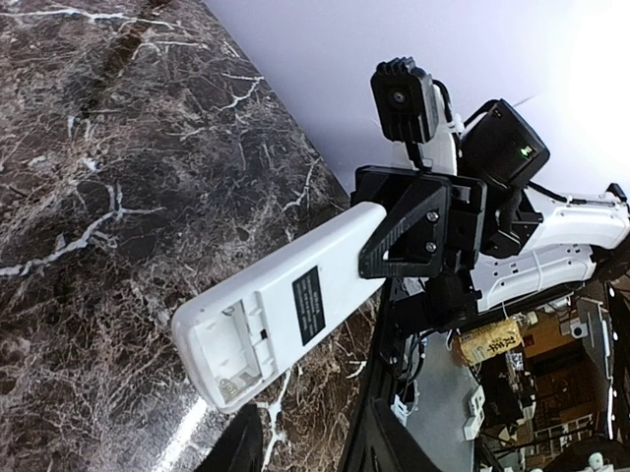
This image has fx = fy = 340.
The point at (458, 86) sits 20.4 in from the camera.
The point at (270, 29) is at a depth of 21.9 in.
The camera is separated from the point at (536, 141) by 8.6 in.
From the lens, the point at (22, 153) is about 7.2 in away.
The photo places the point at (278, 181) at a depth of 17.4 in.
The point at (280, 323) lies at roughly 5.3 in from the camera.
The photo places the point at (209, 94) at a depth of 15.6 in.
